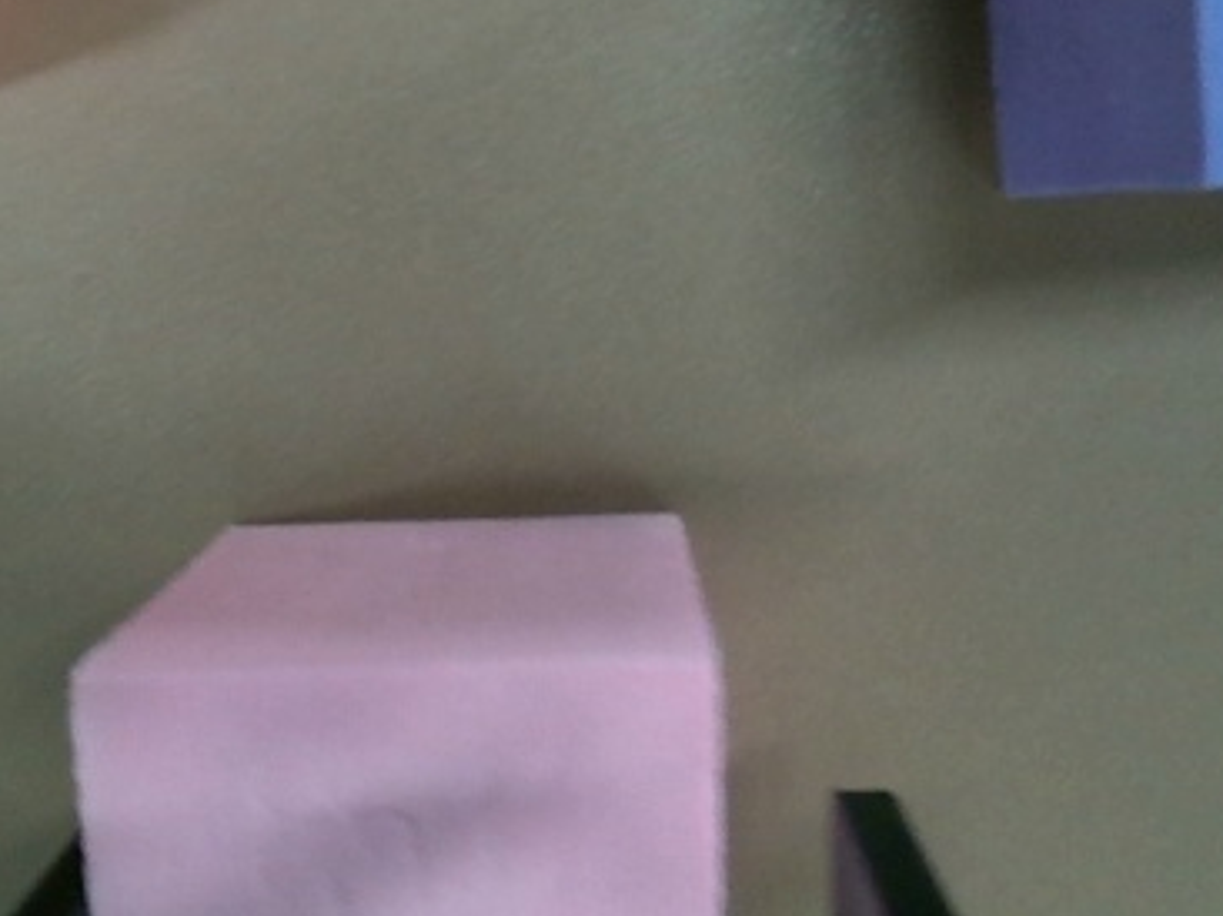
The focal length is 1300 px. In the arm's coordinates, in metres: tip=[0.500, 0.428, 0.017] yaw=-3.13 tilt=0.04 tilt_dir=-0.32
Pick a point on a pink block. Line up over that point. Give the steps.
Pink block: pixel (402, 763)
Going straight down, the gripper lands at: (500, 830)
Error right in the picture ≈ -0.005 m
Error up in the picture ≈ 0.027 m
Picture right, in the arm's axes = (cos(yaw), sin(yaw)) = (cos(-3.13), sin(-3.13)) = (-1.000, -0.012)
Picture up, in the arm's axes = (-sin(yaw), cos(yaw)) = (0.012, -1.000)
Move = error right * picture right + error up * picture up = -0.005 * (-1.000, -0.012) + 0.027 * (0.012, -1.000) = (0.005, -0.027) m
New position = tip + move = (0.500, 0.428) + (0.005, -0.027) = (0.505, 0.401) m
Length of the move = sqrt(0.005^2 + (-0.027)^2) = 0.027 m
Lined up already (within 0.02 m)? 0.027 >= 0.02, so no
